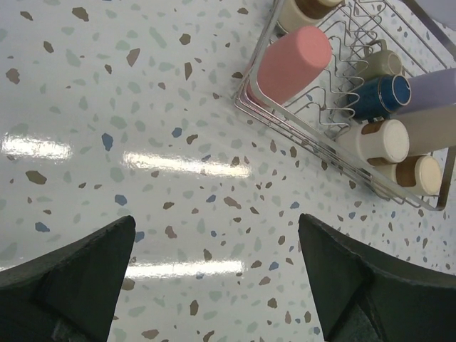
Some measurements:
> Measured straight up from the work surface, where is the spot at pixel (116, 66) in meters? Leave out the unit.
0.000
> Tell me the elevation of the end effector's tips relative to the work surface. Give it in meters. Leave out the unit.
0.231
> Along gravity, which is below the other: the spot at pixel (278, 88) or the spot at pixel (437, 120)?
spot at pixel (278, 88)
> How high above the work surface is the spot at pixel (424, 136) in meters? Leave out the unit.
0.107
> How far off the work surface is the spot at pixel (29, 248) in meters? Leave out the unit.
0.000
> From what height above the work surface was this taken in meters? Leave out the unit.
0.369
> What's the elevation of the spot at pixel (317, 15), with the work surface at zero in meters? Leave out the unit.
0.084
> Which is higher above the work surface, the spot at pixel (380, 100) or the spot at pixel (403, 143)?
spot at pixel (403, 143)
